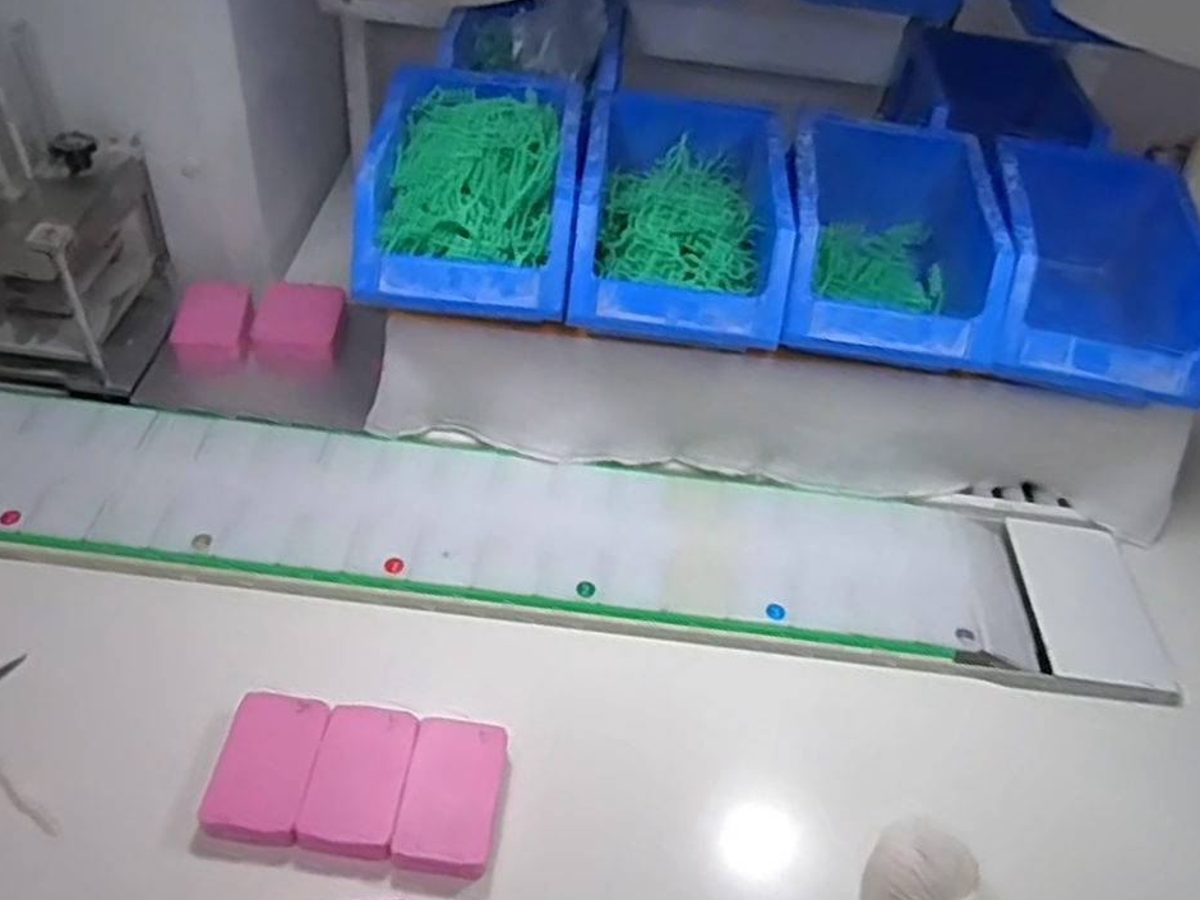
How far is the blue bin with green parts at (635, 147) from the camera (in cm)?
57.7
